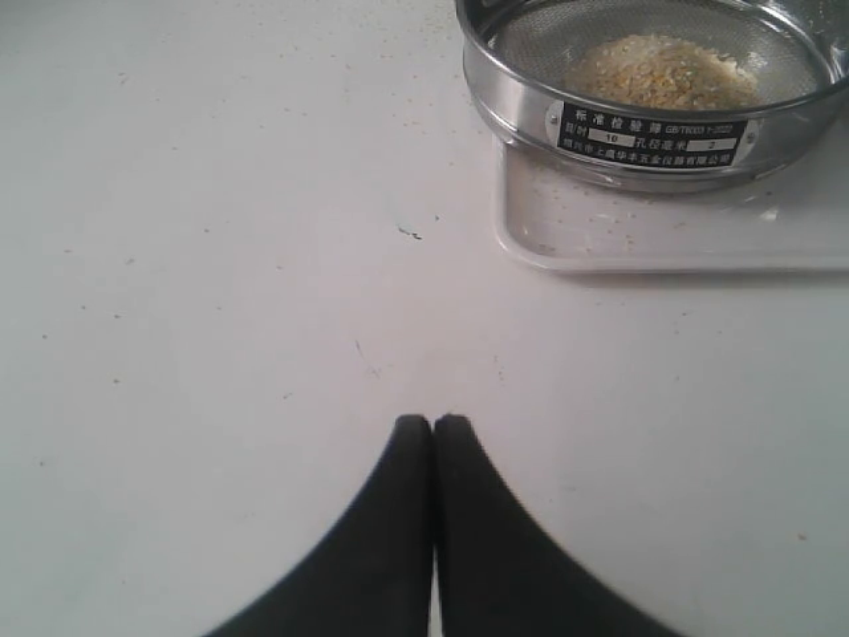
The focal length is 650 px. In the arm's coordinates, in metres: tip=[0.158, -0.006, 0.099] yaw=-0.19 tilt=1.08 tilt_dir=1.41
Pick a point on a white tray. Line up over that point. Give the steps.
White tray: pixel (597, 238)
Going straight down, the gripper lands at: (443, 623)
Error right in the picture ≈ 0.075 m
Error up in the picture ≈ 0.163 m
Picture right, in the arm's axes = (cos(yaw), sin(yaw)) = (cos(-0.19), sin(-0.19)) = (0.982, -0.189)
Picture up, in the arm's axes = (-sin(yaw), cos(yaw)) = (0.189, 0.982)
Move = error right × picture right + error up × picture up = 0.075 × (0.982, -0.189) + 0.163 × (0.189, 0.982) = (0.104, 0.146) m
Goal = tip + move = (0.158, -0.006) + (0.104, 0.146) = (0.262, 0.140) m
Length of the move = √(0.104² + 0.146²) = 0.179 m
Already lined up (within 0.02 m)? 0.179 ≥ 0.02, so no
